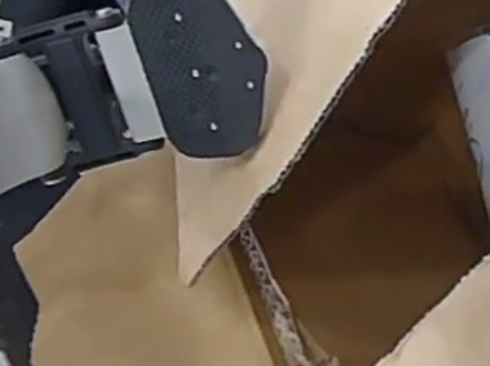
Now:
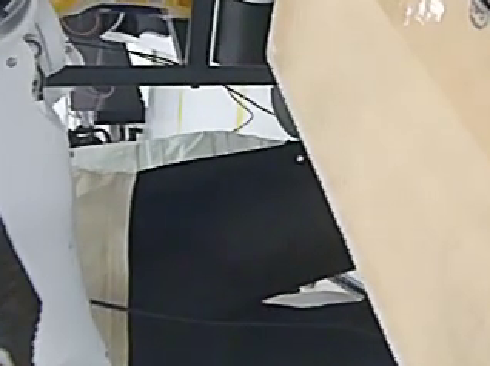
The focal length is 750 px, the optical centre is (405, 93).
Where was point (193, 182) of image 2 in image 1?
out of view
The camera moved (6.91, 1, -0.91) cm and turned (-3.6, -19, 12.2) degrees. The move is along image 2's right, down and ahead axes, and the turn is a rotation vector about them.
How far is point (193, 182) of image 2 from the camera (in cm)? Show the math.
Same point in image 1: out of view, so can't triangulate
Depth ~ 84.8 cm
